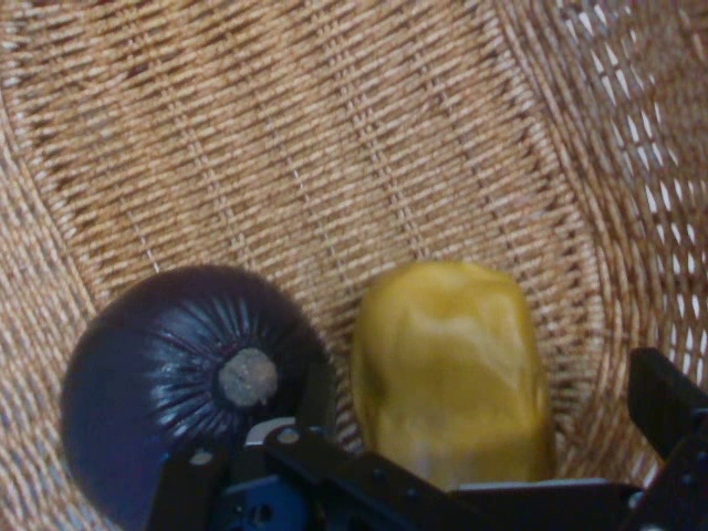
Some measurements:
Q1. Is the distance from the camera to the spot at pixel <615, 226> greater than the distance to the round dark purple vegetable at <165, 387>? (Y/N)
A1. Y

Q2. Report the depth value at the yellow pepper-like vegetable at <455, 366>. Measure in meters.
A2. 0.197 m

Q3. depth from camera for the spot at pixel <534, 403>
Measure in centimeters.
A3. 19.7 cm

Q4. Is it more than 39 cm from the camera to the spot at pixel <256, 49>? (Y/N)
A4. N

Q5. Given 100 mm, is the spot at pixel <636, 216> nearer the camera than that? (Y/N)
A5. N

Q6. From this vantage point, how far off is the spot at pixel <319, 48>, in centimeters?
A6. 22.5 cm

